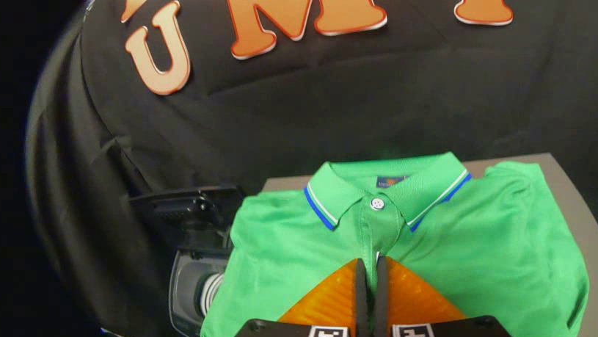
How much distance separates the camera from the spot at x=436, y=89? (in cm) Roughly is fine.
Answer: 50 cm
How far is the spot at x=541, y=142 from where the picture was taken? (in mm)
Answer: 475 mm
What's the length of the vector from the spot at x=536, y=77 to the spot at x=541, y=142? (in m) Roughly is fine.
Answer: 0.30 m
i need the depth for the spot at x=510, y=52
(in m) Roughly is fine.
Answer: 0.34 m
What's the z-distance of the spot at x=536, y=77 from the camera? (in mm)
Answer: 347 mm
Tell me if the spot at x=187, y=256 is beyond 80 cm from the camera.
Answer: Nope
